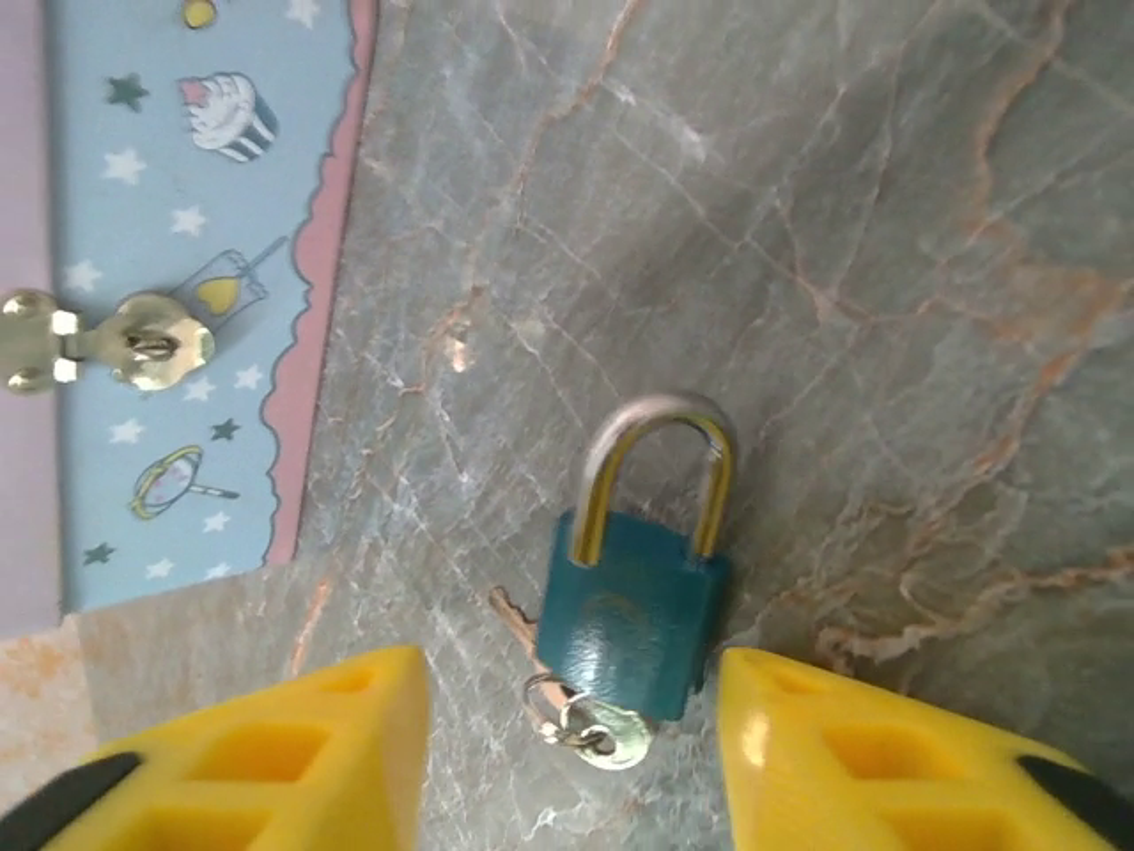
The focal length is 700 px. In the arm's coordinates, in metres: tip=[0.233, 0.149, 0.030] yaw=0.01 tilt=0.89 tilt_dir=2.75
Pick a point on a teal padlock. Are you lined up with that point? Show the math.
Teal padlock: at (635, 607)
Spot straight below the gripper: (599, 670)
Gap right in the image: about 0.003 m
Gap up in the image: about 0.009 m
Image right, in the arm's axes = (cos(yaw), sin(yaw)) = (cos(0.01), sin(0.01)) = (1.000, 0.010)
Image up, in the arm's axes = (-sin(yaw), cos(yaw)) = (-0.010, 1.000)
Move = gap right * image right + gap up * image up = 0.003 * (1.000, 0.010) + 0.009 * (-0.010, 1.000) = (0.003, 0.009) m
Target = tip + move = (0.233, 0.149) + (0.003, 0.009) = (0.236, 0.158) m
Length of the move = sqrt(0.003^2 + 0.009^2) = 0.009 m
Lined up (within 0.02 m)? 0.009 < 0.02, so yes
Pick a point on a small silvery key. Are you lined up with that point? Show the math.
Small silvery key: at (612, 731)
Spot straight below the gripper: (599, 670)
Gap right in the image: about -0.005 m
Gap up in the image: about -0.015 m
Image right, in the arm's axes = (cos(yaw), sin(yaw)) = (cos(0.01), sin(0.01)) = (1.000, 0.010)
Image up, in the arm's axes = (-sin(yaw), cos(yaw)) = (-0.010, 1.000)
Move = gap right * image right + gap up * image up = -0.005 * (1.000, 0.010) + (-0.015) * (-0.010, 1.000) = (-0.005, -0.015) m
Target = tip + move = (0.233, 0.149) + (-0.005, -0.015) = (0.228, 0.134) m
Length of the move = sqrt((-0.005)^2 + (-0.015)^2) = 0.016 m
Lined up (within 0.02 m)? 0.016 < 0.02, so yes
